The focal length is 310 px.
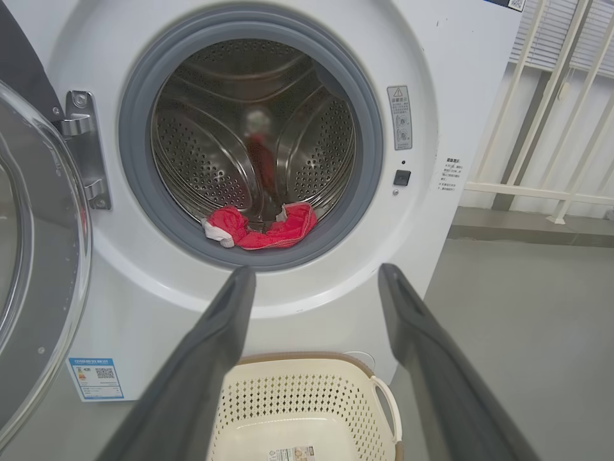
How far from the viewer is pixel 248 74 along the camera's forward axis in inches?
27.32

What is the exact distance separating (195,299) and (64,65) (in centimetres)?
33.6

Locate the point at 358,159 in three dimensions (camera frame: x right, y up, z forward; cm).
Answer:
(7.5, 10.0, 45.0)

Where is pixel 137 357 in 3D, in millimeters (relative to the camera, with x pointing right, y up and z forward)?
(-281, -212, 507)

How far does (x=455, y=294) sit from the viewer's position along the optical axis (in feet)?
3.422

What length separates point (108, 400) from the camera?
54.5 cm

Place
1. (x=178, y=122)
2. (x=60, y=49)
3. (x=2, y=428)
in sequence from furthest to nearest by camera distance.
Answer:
(x=178, y=122)
(x=60, y=49)
(x=2, y=428)

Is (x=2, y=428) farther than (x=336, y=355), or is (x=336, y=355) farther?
(x=336, y=355)

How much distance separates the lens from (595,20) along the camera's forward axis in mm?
1247

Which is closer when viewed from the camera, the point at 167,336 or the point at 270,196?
the point at 167,336

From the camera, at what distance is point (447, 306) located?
97.4 centimetres

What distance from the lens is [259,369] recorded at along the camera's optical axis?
21.04 inches

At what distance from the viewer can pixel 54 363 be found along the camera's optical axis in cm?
26.2

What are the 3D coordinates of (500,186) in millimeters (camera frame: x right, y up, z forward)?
(984, 225, 1545)

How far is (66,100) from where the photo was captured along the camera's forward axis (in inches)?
13.79

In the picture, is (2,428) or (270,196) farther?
(270,196)

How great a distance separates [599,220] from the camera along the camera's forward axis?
5.565 feet

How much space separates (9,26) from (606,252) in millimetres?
2241

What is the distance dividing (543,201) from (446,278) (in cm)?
106.7

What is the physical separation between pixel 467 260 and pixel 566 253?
65.4cm

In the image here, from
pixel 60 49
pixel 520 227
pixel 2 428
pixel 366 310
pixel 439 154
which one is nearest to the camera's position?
pixel 2 428

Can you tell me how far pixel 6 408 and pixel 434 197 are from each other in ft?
1.702

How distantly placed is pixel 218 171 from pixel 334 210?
0.390m
